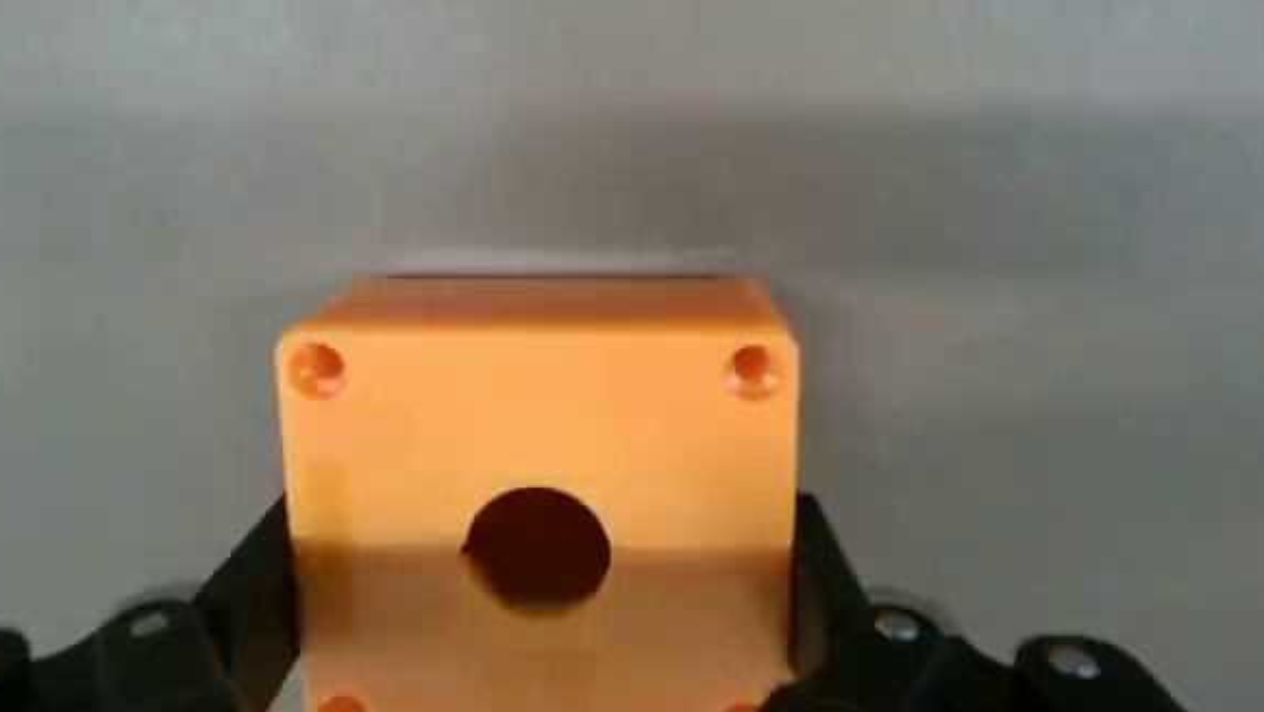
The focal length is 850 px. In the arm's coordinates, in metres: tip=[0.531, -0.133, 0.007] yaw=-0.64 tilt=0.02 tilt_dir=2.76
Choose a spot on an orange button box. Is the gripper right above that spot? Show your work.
Orange button box: pixel (538, 423)
Going straight down, the gripper lands at: (555, 512)
Offset right in the picture: about 0.000 m
Offset up in the picture: about 0.028 m
Picture right, in the arm's axes = (cos(yaw), sin(yaw)) = (cos(-0.64), sin(-0.64)) = (0.802, -0.597)
Picture up, in the arm's axes = (-sin(yaw), cos(yaw)) = (0.597, 0.802)
Move = offset right * picture right + offset up * picture up = 0.000 * (0.802, -0.597) + 0.028 * (0.597, 0.802) = (0.017, 0.022) m
Target = tip + move = (0.531, -0.133) + (0.017, 0.022) = (0.548, -0.111) m
Distance to move = sqrt(0.017^2 + 0.022^2) = 0.028 m
Lined up (within 0.02 m)? 0.028 >= 0.02, so no
